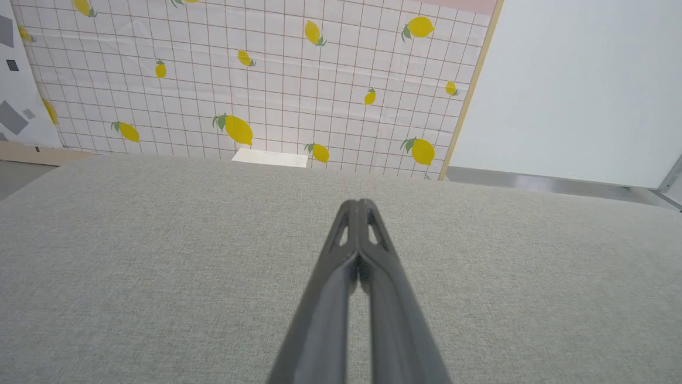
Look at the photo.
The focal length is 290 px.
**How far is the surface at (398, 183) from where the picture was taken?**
It's about 41.2 centimetres away.

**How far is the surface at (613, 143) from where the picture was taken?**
It's about 110.9 centimetres away.

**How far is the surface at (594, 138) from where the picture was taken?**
It's about 109.7 centimetres away.

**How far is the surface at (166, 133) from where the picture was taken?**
It's about 87.9 centimetres away.

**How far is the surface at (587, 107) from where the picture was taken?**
It's about 103.0 centimetres away.

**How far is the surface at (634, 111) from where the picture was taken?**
It's about 103.7 centimetres away.

